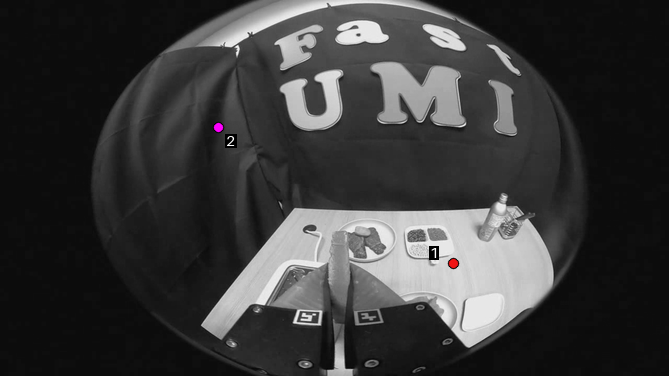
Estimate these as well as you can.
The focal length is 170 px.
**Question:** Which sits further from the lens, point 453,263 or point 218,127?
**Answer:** Point 218,127

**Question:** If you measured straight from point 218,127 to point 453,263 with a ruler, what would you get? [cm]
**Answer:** About 107.7 centimeters

